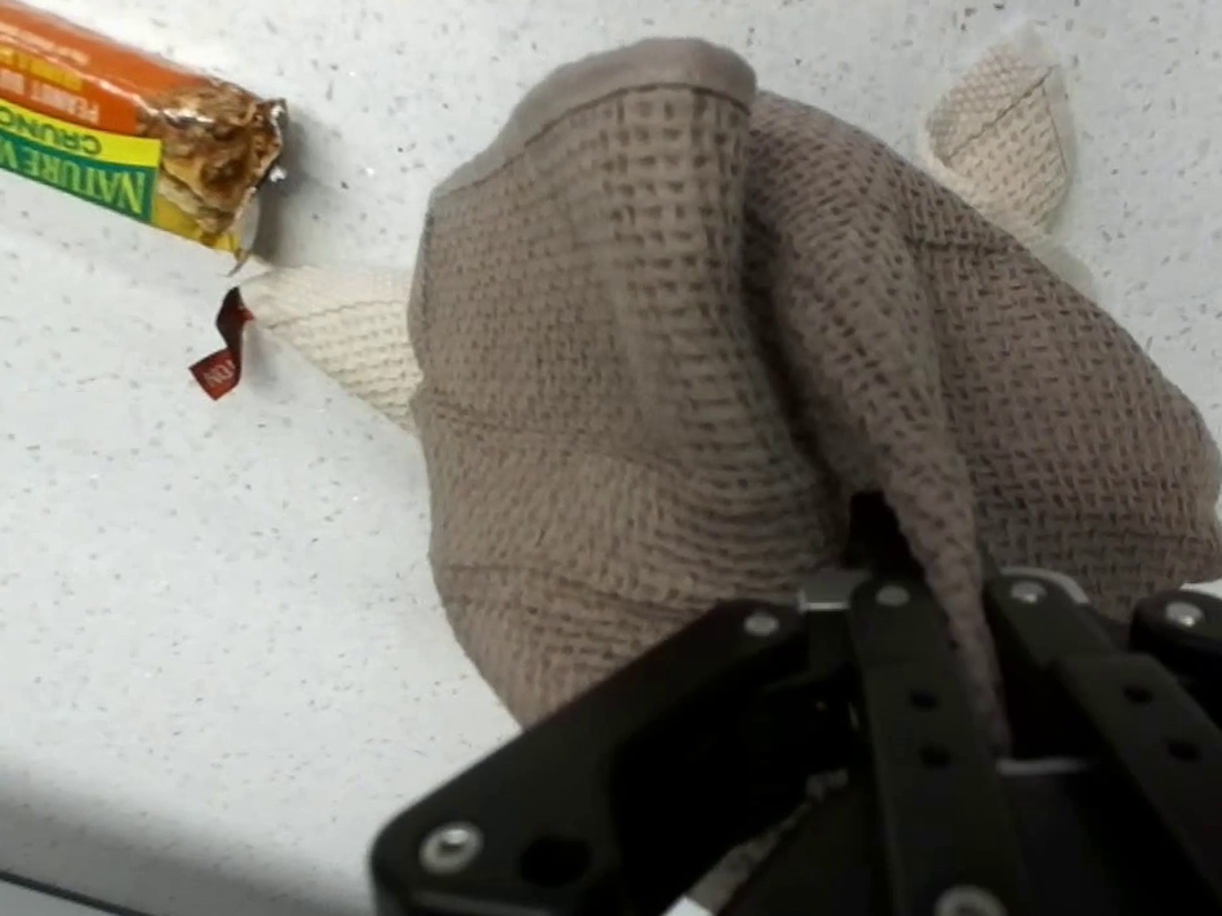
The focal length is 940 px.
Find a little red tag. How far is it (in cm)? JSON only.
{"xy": [229, 359], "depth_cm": 29.3}
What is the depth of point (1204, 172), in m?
0.283
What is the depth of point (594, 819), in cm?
8.6
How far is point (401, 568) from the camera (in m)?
0.354
